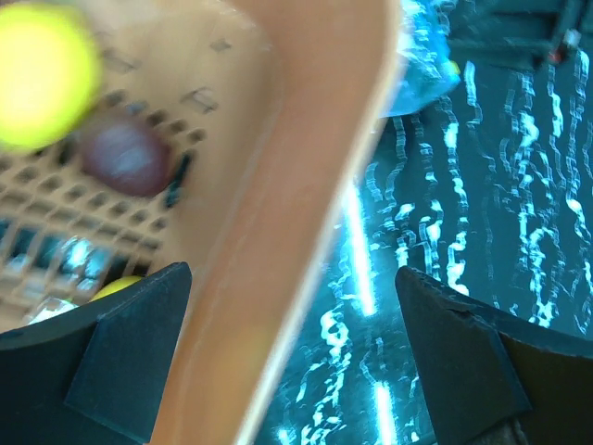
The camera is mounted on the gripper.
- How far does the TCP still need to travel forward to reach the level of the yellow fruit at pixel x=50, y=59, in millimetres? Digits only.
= 116
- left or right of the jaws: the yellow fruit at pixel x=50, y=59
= left
